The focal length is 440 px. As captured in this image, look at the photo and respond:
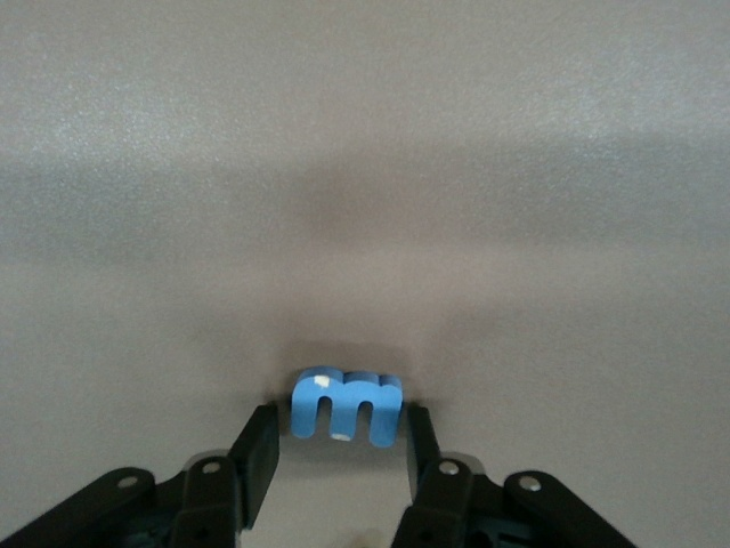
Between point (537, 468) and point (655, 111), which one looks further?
point (537, 468)

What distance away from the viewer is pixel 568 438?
0.158 metres

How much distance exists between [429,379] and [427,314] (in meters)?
0.024

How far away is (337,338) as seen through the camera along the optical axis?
0.150m

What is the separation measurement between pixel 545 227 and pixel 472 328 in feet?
0.131

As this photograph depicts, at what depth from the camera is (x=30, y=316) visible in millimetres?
149

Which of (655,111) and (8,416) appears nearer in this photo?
(655,111)

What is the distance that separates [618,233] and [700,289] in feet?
0.115

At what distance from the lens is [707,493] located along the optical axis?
0.535 ft

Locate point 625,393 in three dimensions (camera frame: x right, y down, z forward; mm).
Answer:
(90, 40, 153)

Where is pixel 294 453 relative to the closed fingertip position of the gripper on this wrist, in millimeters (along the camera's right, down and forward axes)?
(-17, 2, -3)

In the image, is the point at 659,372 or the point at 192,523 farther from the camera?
the point at 659,372

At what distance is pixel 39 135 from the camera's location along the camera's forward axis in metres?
0.135

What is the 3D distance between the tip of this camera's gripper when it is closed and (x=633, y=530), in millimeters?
117

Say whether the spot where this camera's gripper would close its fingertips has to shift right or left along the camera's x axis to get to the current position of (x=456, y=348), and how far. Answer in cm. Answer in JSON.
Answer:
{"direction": "right", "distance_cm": 4.0}

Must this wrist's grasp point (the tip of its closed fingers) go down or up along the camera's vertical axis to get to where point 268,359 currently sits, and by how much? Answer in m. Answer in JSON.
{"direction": "up", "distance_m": 0.035}

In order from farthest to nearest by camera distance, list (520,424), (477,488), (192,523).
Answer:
(520,424)
(477,488)
(192,523)

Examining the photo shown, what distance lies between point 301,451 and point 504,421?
74 mm

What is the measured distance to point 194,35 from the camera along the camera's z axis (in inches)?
5.02

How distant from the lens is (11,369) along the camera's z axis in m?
0.154

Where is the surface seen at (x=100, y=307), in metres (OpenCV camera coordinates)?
(-0.090, 0.010, 0.148)

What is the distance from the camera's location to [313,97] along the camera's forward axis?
5.17 inches

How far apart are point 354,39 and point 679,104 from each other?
0.098m

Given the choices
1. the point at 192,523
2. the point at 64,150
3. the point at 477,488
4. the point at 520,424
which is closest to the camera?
the point at 192,523

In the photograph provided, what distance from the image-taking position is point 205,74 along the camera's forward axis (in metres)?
0.130

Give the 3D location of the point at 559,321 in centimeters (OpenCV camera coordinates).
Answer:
(6.4, 1.4, 14.7)

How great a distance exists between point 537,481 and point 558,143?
0.314ft
